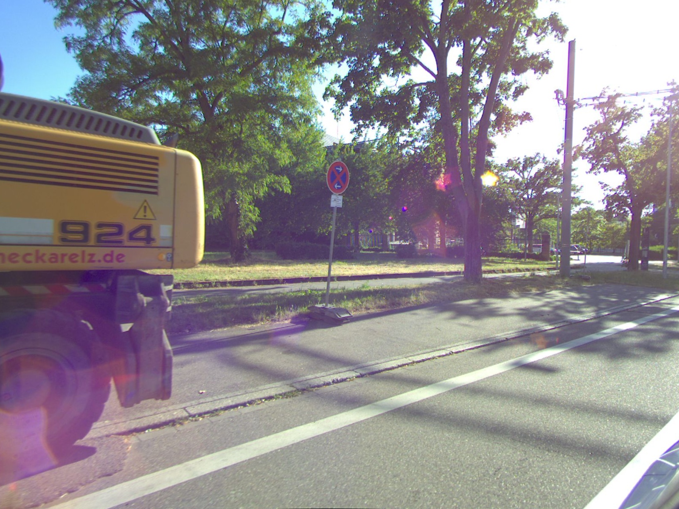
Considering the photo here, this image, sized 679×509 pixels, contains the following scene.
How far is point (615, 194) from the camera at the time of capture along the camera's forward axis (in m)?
26.4

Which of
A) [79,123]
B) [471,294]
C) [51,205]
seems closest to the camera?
[51,205]

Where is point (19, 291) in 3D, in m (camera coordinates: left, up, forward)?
(2.59, -0.29, 3.38)

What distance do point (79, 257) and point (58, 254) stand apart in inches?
5.3

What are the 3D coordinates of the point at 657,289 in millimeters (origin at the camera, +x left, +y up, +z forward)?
(-11827, -1261, 15887)

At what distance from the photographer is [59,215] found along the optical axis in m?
3.01

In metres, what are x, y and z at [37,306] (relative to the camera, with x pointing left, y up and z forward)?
(2.32, -0.38, 3.20)

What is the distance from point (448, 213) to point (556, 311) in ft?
72.4

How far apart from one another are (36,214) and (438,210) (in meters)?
29.7

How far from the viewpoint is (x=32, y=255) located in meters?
2.90

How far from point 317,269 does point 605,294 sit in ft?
31.5

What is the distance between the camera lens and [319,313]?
8.02 m

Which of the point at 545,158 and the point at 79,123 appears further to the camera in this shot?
the point at 545,158

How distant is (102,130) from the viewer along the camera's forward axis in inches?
135

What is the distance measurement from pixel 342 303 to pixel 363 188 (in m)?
28.2

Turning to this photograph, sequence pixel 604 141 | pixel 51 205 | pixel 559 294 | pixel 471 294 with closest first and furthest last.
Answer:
pixel 51 205 < pixel 471 294 < pixel 559 294 < pixel 604 141

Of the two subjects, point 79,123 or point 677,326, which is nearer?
point 79,123

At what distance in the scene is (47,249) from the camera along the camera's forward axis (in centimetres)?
298

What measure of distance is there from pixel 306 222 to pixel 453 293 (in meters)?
29.2

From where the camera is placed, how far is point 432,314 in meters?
8.98

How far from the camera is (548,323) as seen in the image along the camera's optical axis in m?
8.87

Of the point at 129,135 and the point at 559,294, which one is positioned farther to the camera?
the point at 559,294

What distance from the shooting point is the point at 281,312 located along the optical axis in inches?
312
